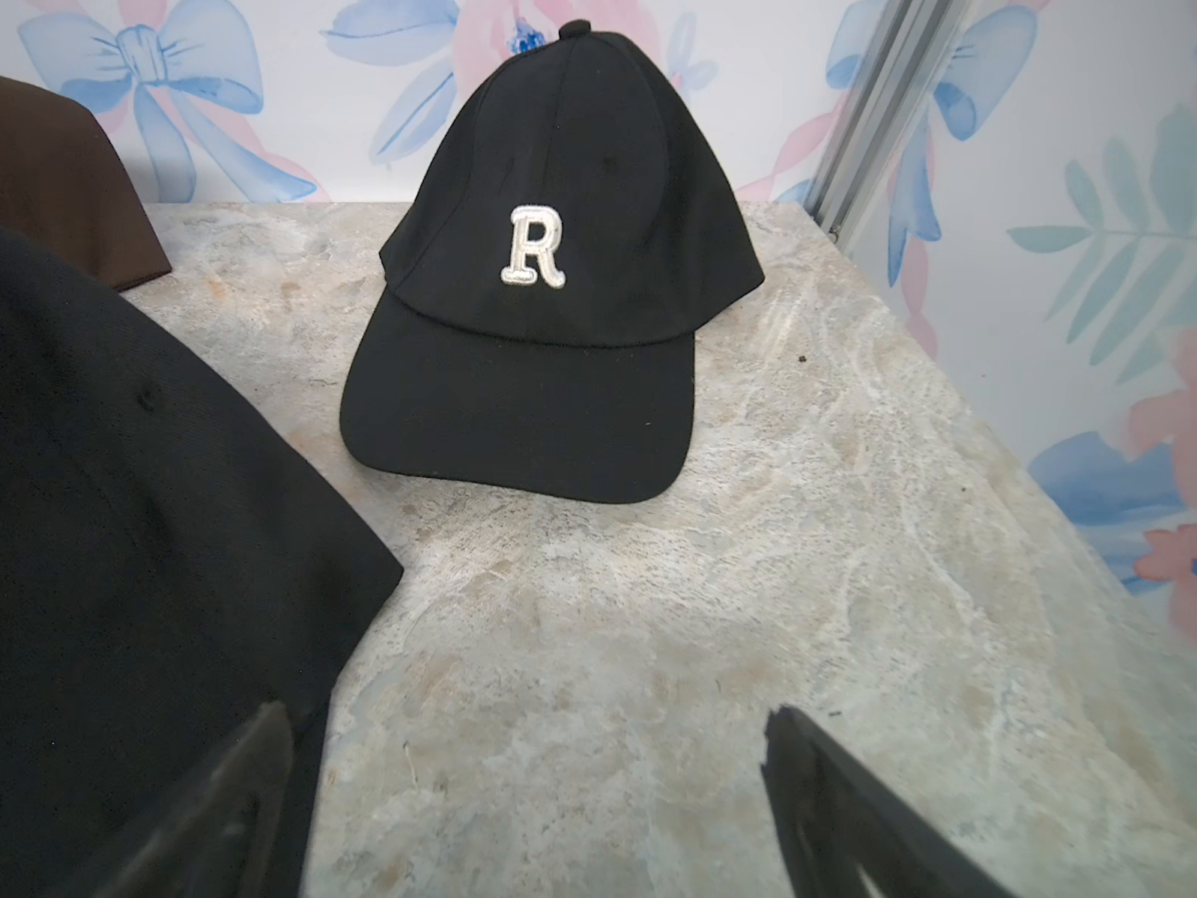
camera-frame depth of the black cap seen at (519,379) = 23 cm
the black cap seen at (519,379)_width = 17 cm
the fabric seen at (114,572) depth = 14 cm
